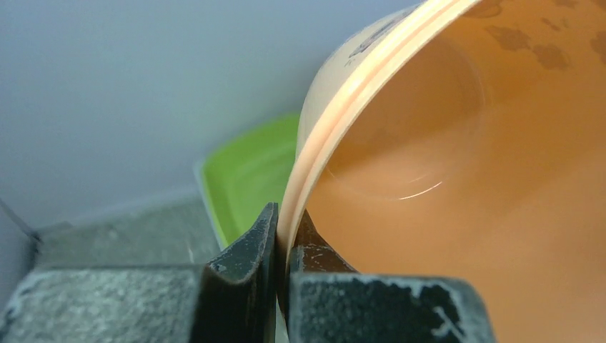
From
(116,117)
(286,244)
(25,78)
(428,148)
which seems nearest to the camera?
(286,244)

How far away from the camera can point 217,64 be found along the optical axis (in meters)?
0.590

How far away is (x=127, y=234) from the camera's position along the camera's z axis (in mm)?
677

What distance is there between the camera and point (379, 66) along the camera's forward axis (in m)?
0.078

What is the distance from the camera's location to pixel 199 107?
2.086ft

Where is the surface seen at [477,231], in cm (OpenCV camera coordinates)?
(11.5, 3.8, 20.1)

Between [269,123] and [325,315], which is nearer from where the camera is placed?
[325,315]

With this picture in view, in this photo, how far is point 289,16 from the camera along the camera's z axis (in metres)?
0.583

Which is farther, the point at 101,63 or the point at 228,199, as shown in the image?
the point at 228,199

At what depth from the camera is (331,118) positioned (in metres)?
0.083

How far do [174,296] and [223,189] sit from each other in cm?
68.5

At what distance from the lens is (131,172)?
673mm

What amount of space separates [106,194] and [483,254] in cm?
73.9

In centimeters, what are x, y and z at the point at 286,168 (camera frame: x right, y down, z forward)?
(-3.7, -1.0, 72.1)

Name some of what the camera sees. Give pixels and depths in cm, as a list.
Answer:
- large orange container [458, 156]: 21.6 cm

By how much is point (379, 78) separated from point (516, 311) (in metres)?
0.172

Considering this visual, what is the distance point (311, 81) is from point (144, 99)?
13.79 inches

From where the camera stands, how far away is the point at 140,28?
494 mm
